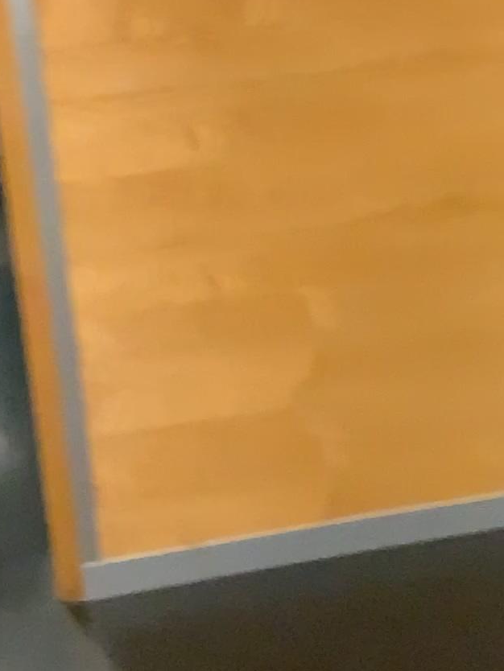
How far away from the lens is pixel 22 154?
7.32 ft

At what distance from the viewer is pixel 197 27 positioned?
220 cm

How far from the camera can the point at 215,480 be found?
2.53 metres

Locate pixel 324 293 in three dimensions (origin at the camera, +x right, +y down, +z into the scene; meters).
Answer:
(0.14, -0.08, 2.43)

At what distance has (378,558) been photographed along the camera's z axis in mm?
2551

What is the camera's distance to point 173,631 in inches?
94.4

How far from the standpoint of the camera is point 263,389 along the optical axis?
248 centimetres

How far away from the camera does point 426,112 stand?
7.64ft

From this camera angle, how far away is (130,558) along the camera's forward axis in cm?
256

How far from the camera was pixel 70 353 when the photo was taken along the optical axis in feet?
7.78
